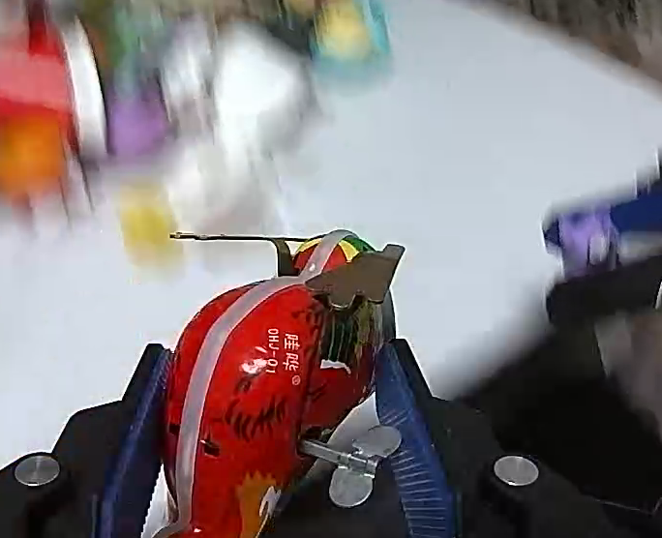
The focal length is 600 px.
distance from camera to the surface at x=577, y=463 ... 39.1 cm
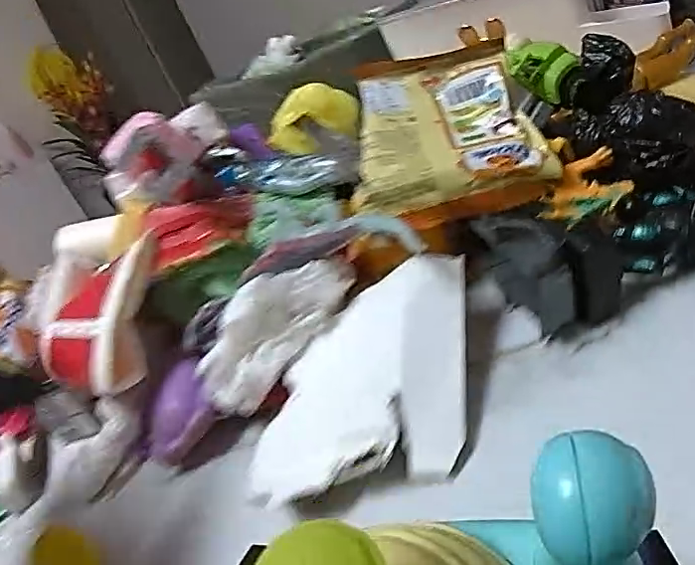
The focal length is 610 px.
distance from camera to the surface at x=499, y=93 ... 29.7 cm
